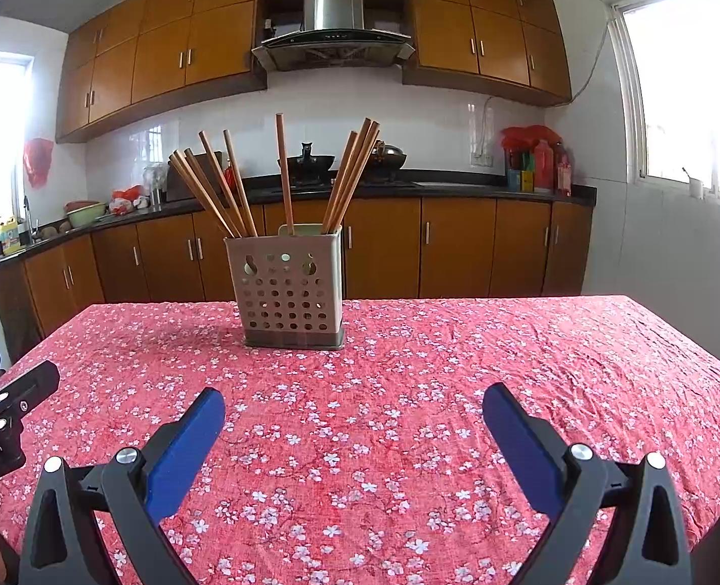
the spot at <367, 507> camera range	17.9 cm
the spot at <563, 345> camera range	36.6 cm
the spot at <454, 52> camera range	133.4 cm
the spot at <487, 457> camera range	21.3 cm
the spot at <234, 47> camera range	122.7 cm
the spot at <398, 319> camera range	45.6 cm
